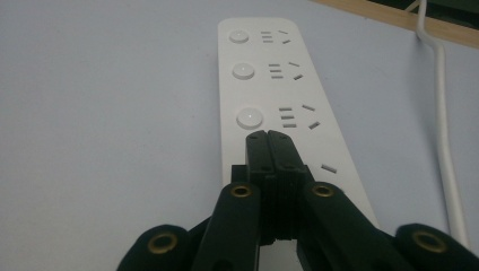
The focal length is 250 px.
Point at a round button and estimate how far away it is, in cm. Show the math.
Pixel: (249, 119)
Endpoints: (236, 118), (262, 118)
Size in pixels = 262 − 236 = 26 px
True size ≈ 1.5 cm
Depth = focal length × true size ÷ size in pixels = 250 × 1.5 ÷ 26 = 14.4 cm
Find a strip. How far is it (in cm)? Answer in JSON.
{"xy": [271, 73], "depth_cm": 16.7}
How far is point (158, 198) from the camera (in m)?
0.142
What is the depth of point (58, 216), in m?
0.133
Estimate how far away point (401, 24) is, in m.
0.302
